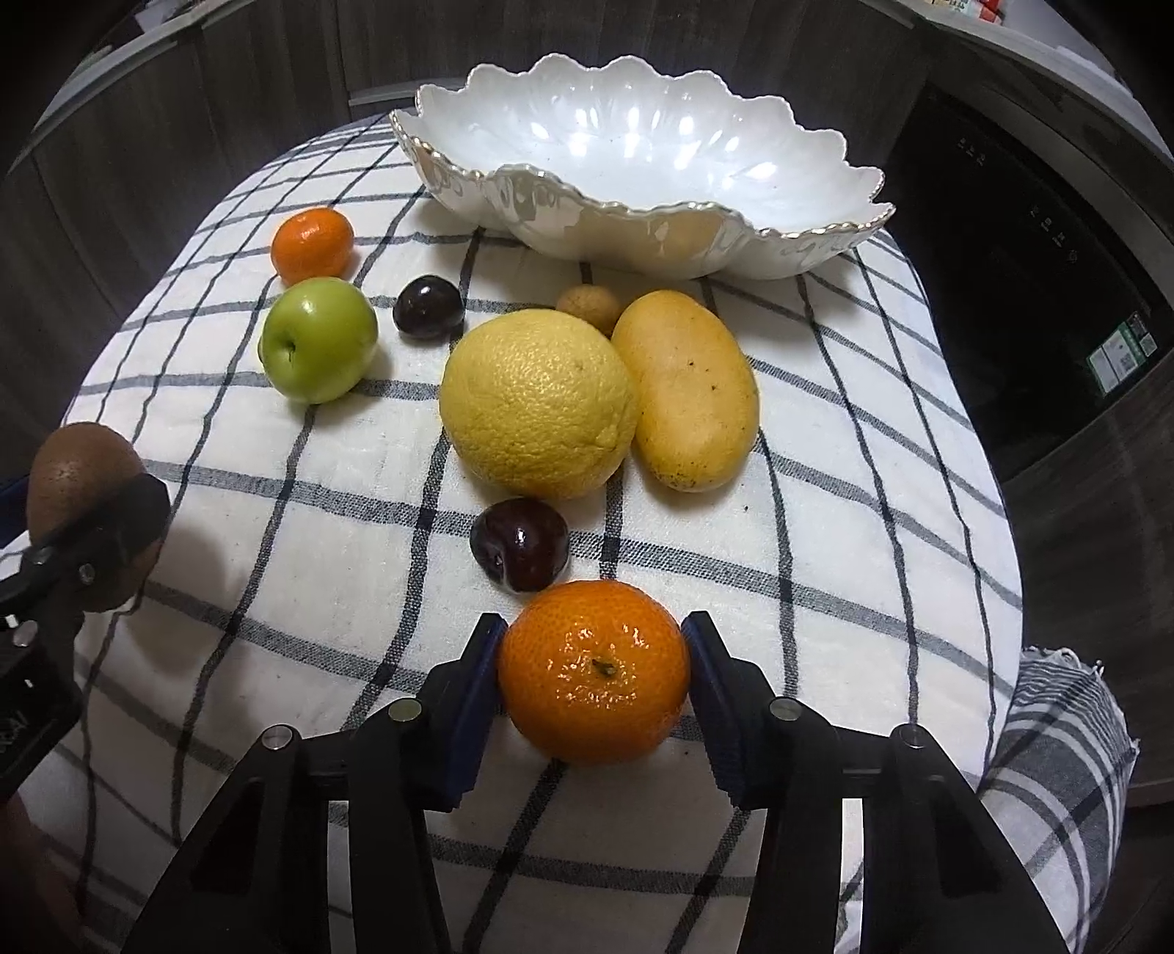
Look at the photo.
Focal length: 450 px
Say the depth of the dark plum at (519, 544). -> I'd estimate 12.0 centimetres.
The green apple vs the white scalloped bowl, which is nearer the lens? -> The green apple is closest.
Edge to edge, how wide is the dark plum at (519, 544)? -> It's about 2.8 centimetres across.
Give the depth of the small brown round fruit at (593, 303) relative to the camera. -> Around 16.5 centimetres.
